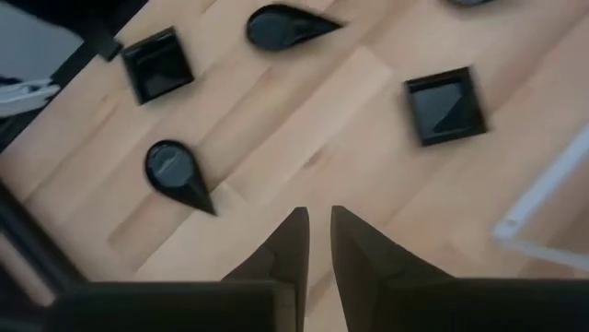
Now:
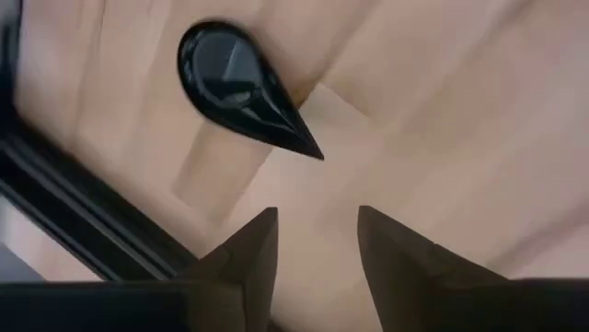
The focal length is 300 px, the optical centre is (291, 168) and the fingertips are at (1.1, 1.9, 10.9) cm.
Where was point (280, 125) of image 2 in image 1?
[198, 196]
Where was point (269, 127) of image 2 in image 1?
[192, 196]
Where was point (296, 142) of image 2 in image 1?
[206, 207]
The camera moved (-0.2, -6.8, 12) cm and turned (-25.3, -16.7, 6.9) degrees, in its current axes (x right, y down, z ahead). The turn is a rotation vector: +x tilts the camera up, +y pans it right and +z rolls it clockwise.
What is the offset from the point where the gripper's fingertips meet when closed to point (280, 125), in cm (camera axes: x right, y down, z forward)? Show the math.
In image 1: (198, 196)
Lens distortion: small
With the camera's turn undone = (198, 196) rotated by (25.3, 16.7, -6.9) degrees = (283, 66)
Disparity in y = 66 − 125 = -59 px
Pixels from centre = 66 − 168 = -102 px
Depth = (focal length × move down − pixels from centre × move ahead) ÷ disparity = (300 × (-6.8) − (-102) × 12) ÷ (-59) = (-2040 − (-1224)) ÷ (-59) = -816 ÷ (-59) = 13.8 cm
Right of the camera = (x − centre x) × depth ÷ focal length = (280 − 291) × 13.8 ÷ 300 = -0.5 cm
Down from the camera = (y − centre y) × depth ÷ focal length = (125 − 168) × 13.8 ÷ 300 = -2.0 cm
From the fingertips = (right, down, depth) − fingertips = (-0.5, -2.0, 13.8) − (1.1, 1.9, 10.9) = (-1.6, -3.9, 2.9) cm
Between the fingers? no
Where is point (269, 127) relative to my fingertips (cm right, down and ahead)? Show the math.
In image 1: (192, 196)
Lens distortion: small
With the camera's turn undone = (192, 196) rotated by (25.3, 16.7, -6.9) degrees = (277, 67)
Disparity in y = 67 − 127 = -60 px
Pixels from centre = 67 − 168 = -101 px
Depth = (focal length × move down − pixels from centre × move ahead) ÷ disparity = (300 × (-6.8) − (-101) × 12) ÷ (-60) = (-2040 − (-1212)) ÷ (-60) = -828 ÷ (-60) = 13.8 cm
Right of the camera = (x − centre x) × depth ÷ focal length = (269 − 291) × 13.8 ÷ 300 = -1.0 cm
Down from the camera = (y − centre y) × depth ÷ focal length = (127 − 168) × 13.8 ÷ 300 = -1.9 cm
From the fingertips = (right, down, depth) − fingertips = (-1.0, -1.9, 13.8) − (1.1, 1.9, 10.9) = (-2.1, -3.8, 2.9) cm
Between the fingers? no
